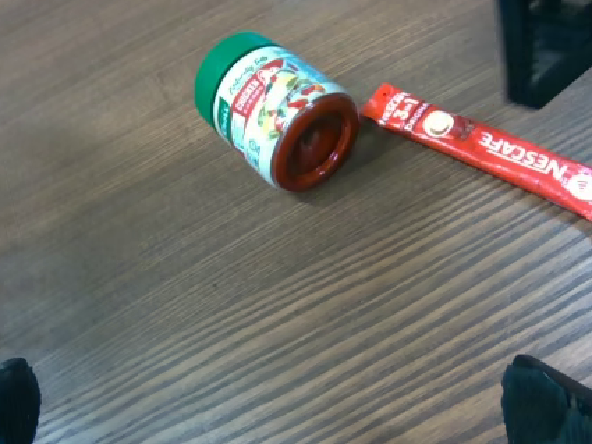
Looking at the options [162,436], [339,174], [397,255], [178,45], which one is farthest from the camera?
[178,45]

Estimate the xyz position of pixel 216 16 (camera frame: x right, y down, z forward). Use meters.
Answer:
(-0.070, -0.181, 0.393)

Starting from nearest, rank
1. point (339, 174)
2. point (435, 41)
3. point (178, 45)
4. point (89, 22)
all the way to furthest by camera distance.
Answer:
point (339, 174) < point (435, 41) < point (178, 45) < point (89, 22)

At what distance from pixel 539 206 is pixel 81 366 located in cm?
26.0

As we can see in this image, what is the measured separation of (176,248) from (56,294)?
0.079m

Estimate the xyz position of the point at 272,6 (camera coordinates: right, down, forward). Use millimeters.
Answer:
(-21, -185, 386)

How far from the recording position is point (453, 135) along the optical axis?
26.4 centimetres

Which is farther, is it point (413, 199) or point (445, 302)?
point (413, 199)

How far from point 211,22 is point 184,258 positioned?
0.231 meters

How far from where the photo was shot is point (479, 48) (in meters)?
0.315

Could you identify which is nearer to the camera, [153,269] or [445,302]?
[445,302]

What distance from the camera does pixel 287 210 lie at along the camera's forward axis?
0.887 ft

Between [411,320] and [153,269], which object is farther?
[153,269]

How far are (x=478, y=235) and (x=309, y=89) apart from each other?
0.116 metres

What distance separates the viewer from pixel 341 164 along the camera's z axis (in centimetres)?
28.1

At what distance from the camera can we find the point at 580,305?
0.215 meters

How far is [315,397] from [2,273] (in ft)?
0.711

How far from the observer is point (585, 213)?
9.11 inches

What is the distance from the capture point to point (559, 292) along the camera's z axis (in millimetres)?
220

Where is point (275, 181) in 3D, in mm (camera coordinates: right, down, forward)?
(-12, -22, 243)

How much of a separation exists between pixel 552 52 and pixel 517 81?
0.017 m

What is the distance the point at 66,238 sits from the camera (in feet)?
0.945

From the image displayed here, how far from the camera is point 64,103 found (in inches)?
14.37
